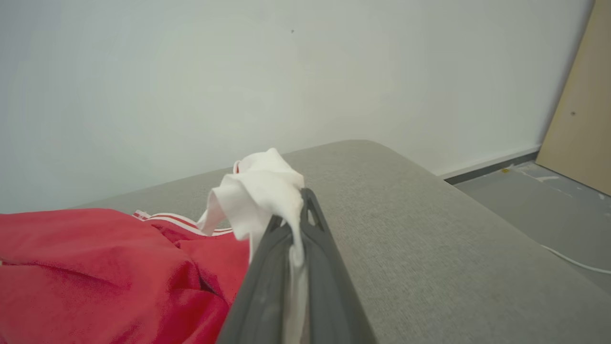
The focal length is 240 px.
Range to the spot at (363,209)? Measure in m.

about 0.272 m

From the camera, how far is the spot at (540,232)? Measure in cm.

about 55.5 cm

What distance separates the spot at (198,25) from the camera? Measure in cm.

about 44.5 cm

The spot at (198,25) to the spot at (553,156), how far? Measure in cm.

about 122.0 cm

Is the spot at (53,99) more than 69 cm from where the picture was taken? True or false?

false

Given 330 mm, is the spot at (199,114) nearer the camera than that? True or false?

false

